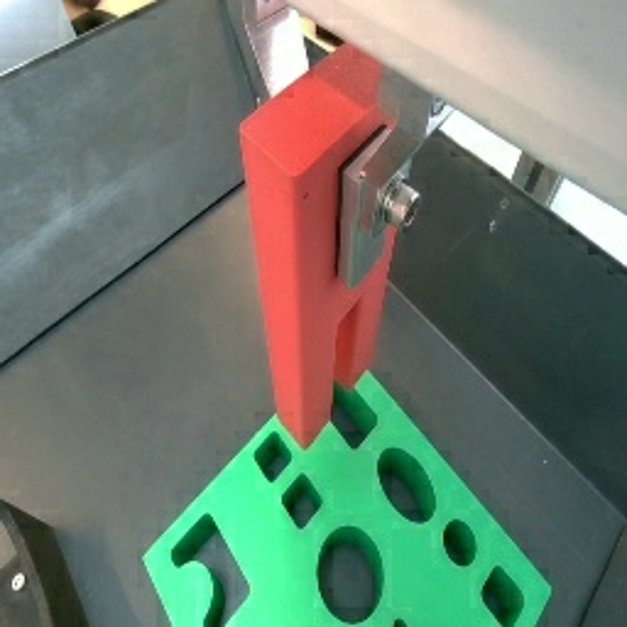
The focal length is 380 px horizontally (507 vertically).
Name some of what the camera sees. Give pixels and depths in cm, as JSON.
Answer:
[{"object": "green block", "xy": [371, 527], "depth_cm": 31.4}, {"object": "bar", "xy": [307, 246], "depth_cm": 12.1}]

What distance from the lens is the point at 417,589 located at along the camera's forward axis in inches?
11.57

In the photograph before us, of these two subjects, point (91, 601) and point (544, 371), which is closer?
point (91, 601)

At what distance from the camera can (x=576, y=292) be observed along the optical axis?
0.324m

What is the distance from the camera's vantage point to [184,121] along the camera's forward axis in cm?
51.9

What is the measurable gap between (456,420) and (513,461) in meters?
0.061

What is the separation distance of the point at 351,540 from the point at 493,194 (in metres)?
0.272

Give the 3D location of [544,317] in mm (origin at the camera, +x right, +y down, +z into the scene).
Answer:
(222, 3, 354)

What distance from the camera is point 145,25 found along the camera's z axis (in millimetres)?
473

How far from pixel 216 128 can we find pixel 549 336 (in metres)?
0.456

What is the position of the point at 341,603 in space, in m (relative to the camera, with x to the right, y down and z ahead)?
(0.031, 0.190, 0.331)

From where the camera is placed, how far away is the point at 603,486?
366mm

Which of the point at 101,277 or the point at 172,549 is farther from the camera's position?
the point at 101,277

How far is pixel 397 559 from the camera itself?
0.303m

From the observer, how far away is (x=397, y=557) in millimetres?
304

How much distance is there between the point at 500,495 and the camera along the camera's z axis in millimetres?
371

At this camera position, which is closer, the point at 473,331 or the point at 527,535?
the point at 527,535
